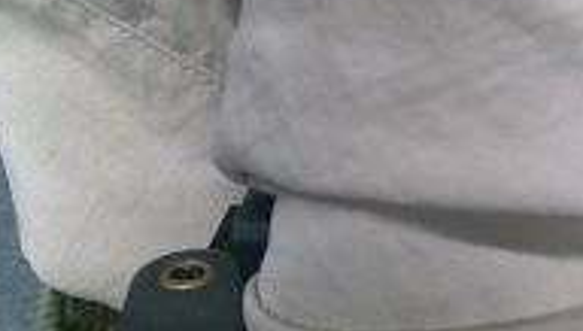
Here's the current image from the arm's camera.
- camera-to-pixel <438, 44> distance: 2.5 in
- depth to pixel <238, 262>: 3.3 in
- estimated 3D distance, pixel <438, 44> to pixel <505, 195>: 0.6 in
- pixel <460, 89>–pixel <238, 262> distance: 1.5 in
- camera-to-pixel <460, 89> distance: 2.5 in
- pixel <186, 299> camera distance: 3.0 in
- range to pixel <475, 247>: 2.4 in
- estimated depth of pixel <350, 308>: 2.6 in
